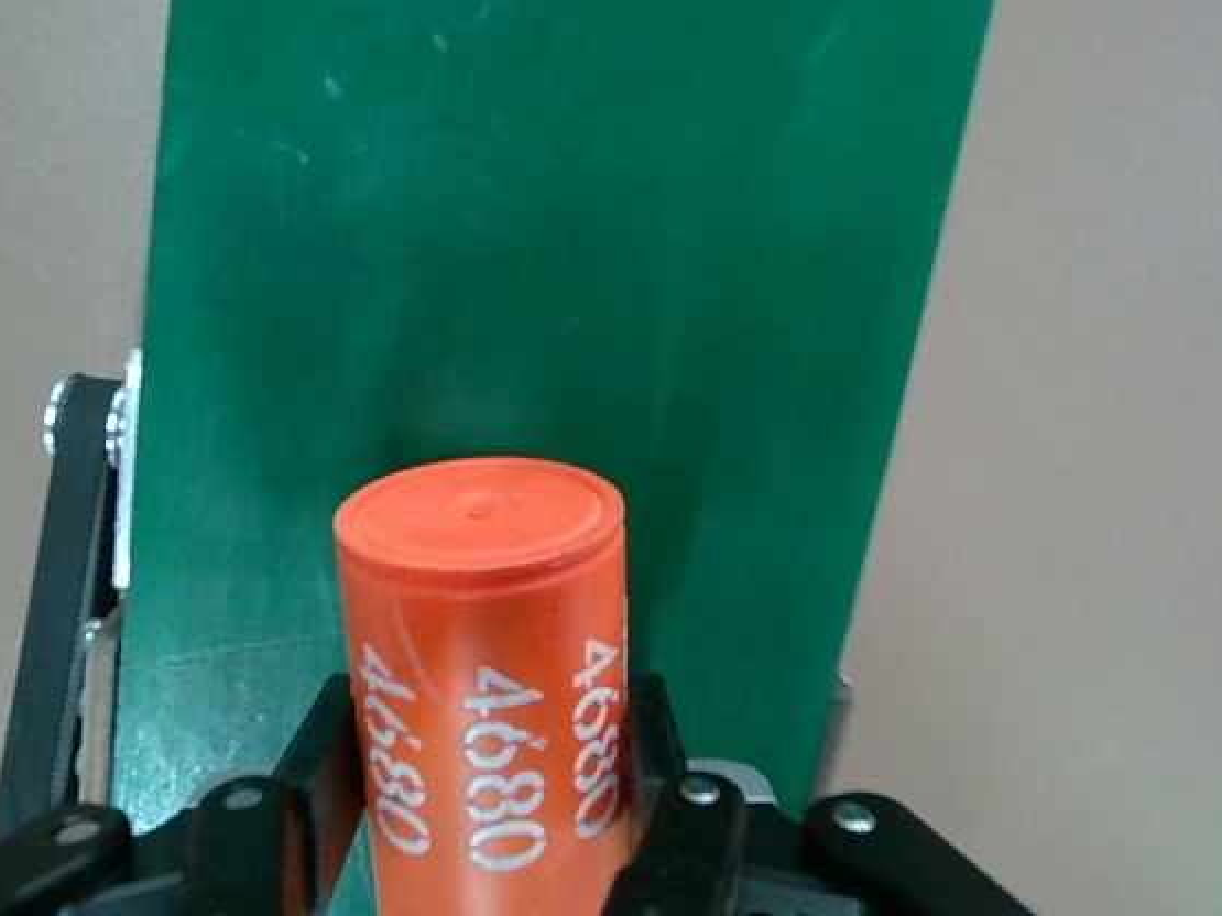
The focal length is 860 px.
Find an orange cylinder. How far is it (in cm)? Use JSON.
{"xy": [483, 564], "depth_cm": 11.5}
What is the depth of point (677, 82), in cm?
15.6
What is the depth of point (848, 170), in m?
0.163
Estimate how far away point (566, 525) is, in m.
0.126
